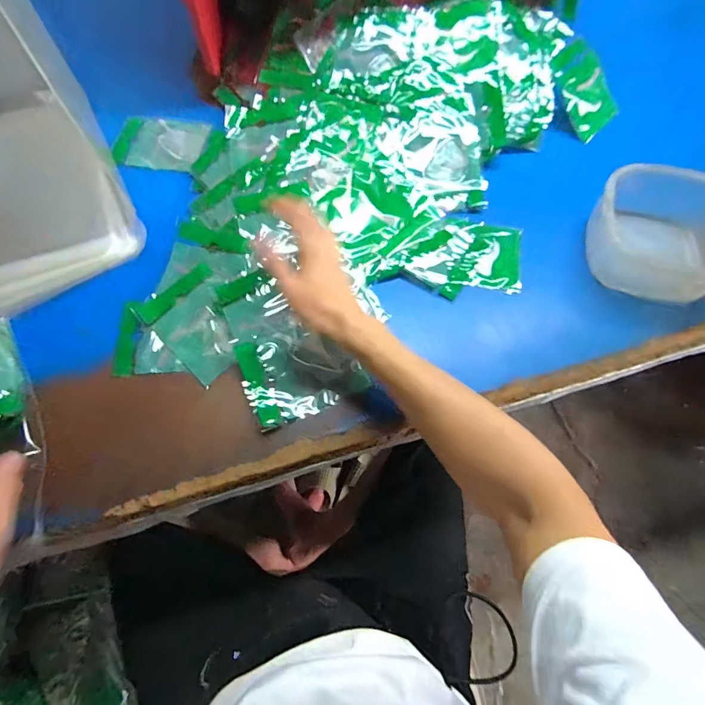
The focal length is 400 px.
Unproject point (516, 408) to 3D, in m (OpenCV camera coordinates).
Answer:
(0.194, 0.067, 0.474)

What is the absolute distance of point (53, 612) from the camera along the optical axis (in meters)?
0.965

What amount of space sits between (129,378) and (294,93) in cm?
46.4

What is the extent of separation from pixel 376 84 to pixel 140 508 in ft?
2.018

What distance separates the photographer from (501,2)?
557 mm

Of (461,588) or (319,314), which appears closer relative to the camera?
(319,314)

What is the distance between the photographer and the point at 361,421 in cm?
44.0

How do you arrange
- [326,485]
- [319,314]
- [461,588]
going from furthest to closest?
1. [326,485]
2. [461,588]
3. [319,314]

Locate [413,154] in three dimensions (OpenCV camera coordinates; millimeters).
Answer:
(85, -279, 563)

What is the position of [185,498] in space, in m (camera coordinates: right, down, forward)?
(-0.173, 0.152, 0.414)

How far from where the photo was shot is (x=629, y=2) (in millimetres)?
922

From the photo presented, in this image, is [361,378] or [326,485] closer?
[361,378]

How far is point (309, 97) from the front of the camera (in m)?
0.583

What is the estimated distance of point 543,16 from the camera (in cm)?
59.2

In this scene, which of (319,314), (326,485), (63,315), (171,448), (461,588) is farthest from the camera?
(326,485)

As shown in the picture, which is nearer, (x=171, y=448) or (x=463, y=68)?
(x=171, y=448)

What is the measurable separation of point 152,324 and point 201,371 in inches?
3.53

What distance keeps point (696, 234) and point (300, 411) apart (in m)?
0.530

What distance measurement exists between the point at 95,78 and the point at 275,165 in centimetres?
41.3

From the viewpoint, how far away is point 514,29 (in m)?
0.567

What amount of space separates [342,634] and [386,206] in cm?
50.6

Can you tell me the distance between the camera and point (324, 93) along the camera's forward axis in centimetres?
58.1

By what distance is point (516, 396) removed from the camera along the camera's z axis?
46.4 cm
